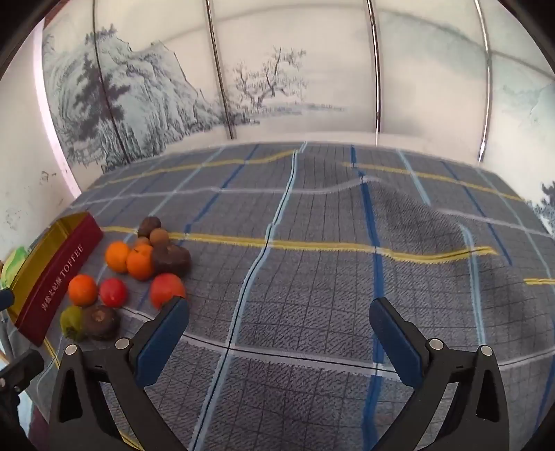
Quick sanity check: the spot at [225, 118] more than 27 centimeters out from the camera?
yes
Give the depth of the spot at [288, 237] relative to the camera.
20.9 centimeters
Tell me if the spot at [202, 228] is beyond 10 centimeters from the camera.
yes
